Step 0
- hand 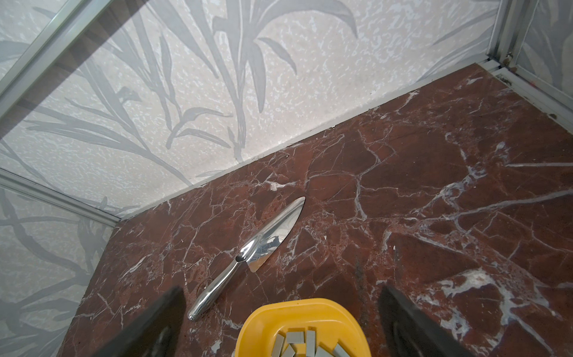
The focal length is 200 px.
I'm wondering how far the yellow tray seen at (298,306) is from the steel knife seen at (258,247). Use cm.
approx. 14.0cm

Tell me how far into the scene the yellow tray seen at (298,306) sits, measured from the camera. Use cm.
approx. 25.1cm

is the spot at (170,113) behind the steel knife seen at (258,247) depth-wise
yep

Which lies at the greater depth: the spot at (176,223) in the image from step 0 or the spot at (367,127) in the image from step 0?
the spot at (176,223) in the image from step 0

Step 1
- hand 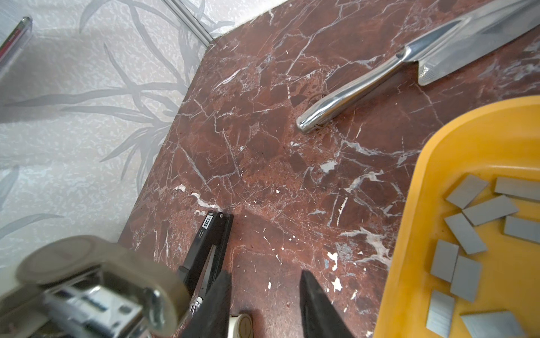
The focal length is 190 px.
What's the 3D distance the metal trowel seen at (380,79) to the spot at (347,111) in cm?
approx. 4.9cm

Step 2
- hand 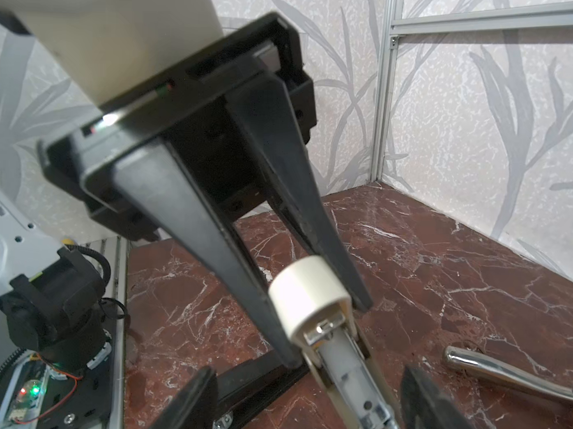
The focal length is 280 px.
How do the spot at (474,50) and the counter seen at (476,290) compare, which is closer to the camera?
the counter seen at (476,290)

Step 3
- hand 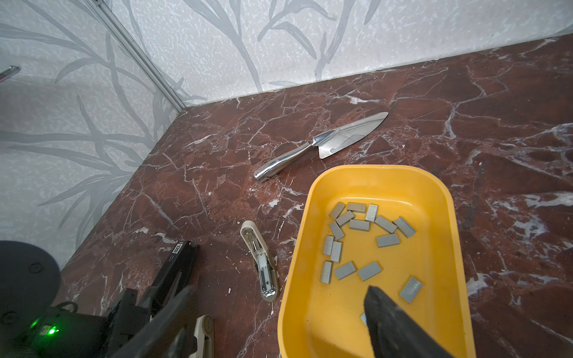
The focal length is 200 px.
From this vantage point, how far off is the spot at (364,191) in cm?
approx. 31.8cm

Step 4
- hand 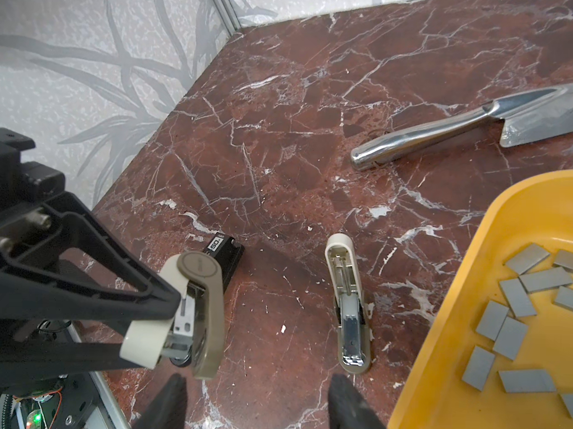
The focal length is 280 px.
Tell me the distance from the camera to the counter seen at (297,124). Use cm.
approx. 45.5cm

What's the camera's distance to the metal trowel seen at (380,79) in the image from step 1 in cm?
approx. 21.7cm

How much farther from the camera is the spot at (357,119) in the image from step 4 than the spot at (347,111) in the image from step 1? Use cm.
15.5cm

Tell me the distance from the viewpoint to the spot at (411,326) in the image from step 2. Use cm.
approx. 40.7cm

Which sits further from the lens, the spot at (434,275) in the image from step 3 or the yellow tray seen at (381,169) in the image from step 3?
the yellow tray seen at (381,169) in the image from step 3

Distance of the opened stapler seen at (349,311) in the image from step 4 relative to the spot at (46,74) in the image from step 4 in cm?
approx. 66.8cm

